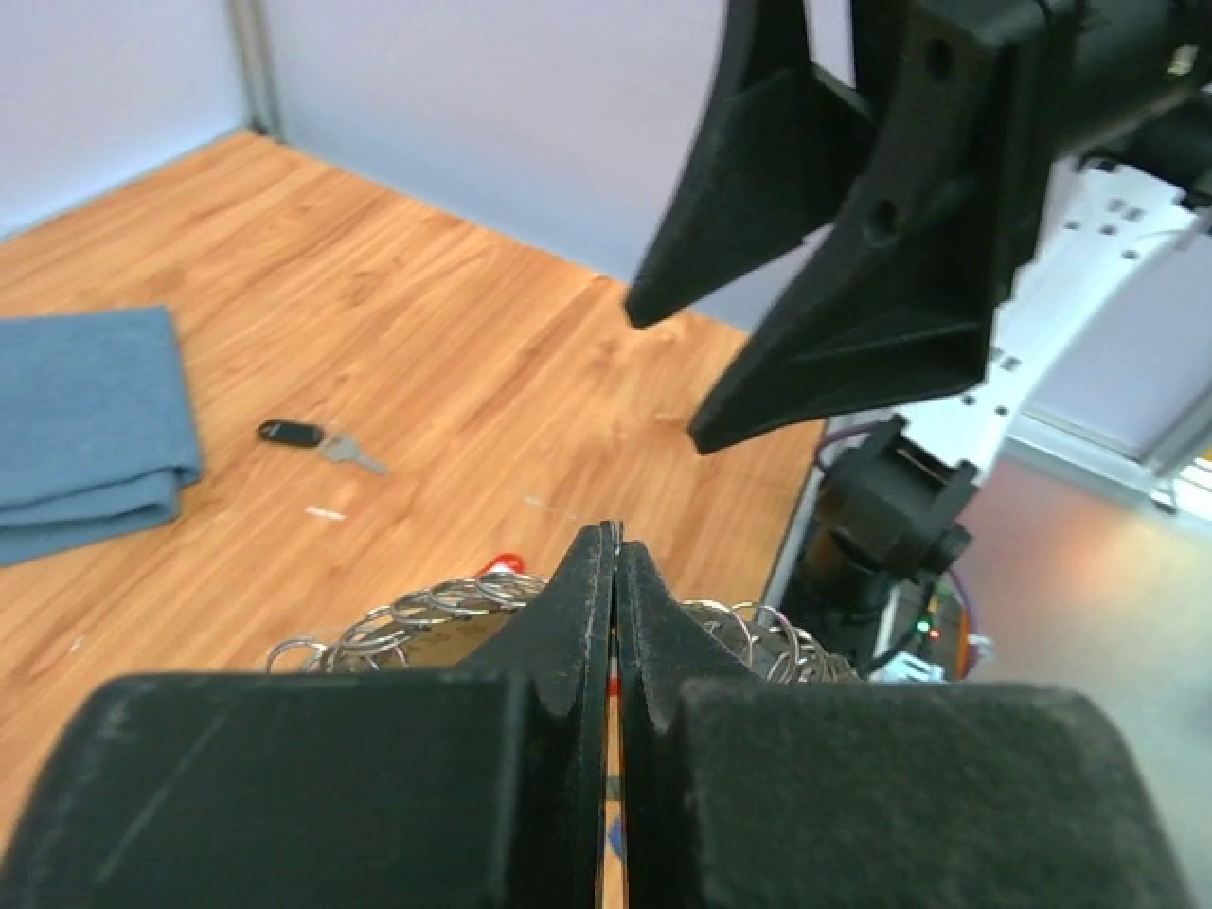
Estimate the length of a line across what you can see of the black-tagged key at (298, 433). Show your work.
True size ≈ 4.8 cm
Endpoints: (258, 428), (322, 437)
Size in the image = √((322 − 258)² + (437 − 428)²) = 65 px
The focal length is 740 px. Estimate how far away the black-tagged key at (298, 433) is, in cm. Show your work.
Distance = focal length × true size ÷ size in the image = 740 × 4.8 ÷ 65 = 54.6 cm
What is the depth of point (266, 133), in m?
0.862
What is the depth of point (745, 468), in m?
0.601
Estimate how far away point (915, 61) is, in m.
0.140
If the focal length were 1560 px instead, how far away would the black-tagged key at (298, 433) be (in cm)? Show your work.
Distance = focal length × true size ÷ size in the image = 1560 × 4.8 ÷ 65 = 115.2 cm
